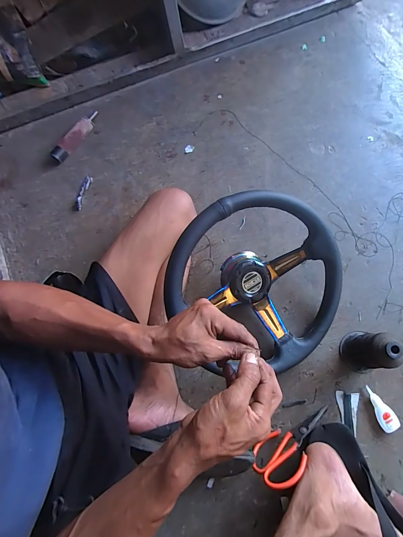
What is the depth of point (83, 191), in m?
0.692
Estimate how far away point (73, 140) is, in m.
0.720
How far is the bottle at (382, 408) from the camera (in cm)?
54.4
